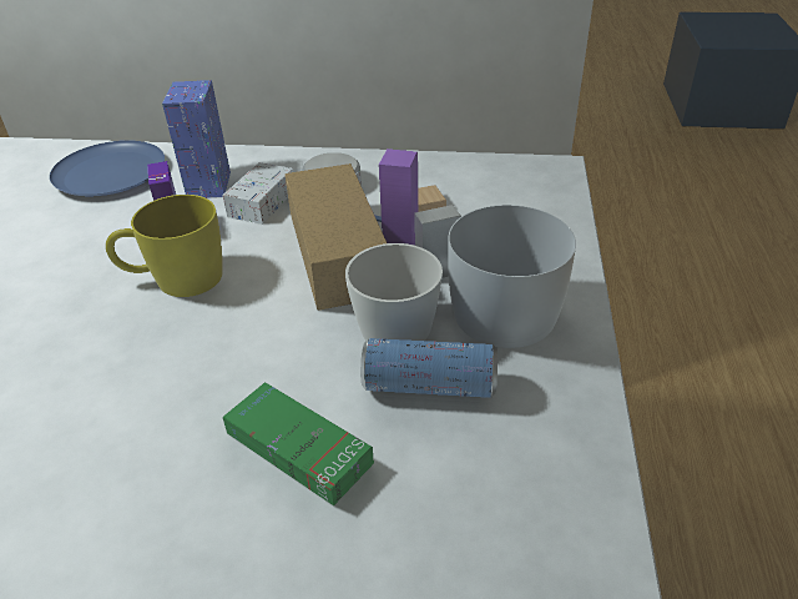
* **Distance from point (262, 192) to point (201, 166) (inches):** 4
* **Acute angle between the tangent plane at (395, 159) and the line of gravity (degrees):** 89
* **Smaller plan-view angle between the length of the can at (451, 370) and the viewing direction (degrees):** 83
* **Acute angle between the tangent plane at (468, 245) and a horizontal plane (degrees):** 87
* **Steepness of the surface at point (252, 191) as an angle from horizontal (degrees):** 0
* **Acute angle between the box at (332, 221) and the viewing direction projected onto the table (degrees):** 14
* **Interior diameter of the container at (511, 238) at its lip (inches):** 5
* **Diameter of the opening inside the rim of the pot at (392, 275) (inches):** 4
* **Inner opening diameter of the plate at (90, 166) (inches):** 7
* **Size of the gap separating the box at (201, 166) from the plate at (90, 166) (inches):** 2
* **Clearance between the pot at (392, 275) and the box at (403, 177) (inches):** 3
